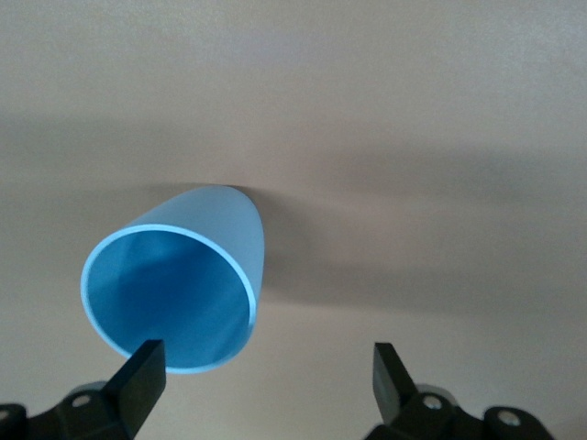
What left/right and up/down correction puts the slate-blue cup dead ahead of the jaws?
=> left 6.5 centimeters, up 1.6 centimeters
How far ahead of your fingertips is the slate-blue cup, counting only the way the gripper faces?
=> approx. 6.2 centimeters
